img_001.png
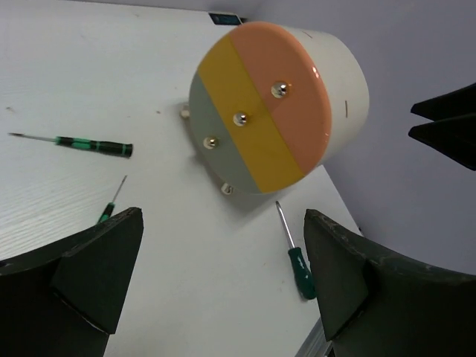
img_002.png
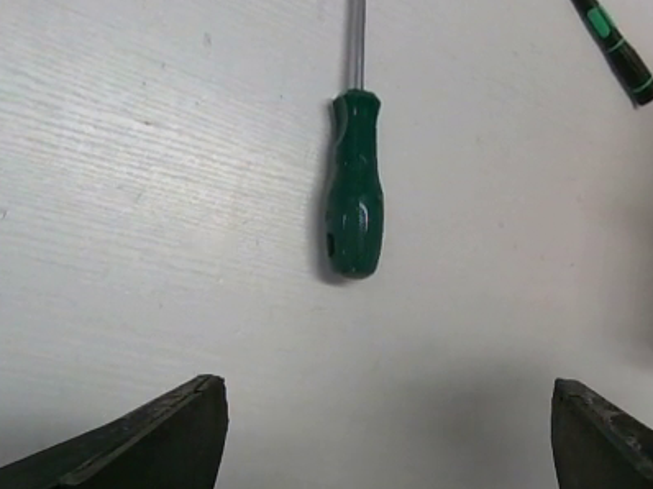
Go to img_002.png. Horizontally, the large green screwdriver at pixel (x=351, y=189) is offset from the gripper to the left.
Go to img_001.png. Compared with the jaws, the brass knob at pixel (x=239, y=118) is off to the right.
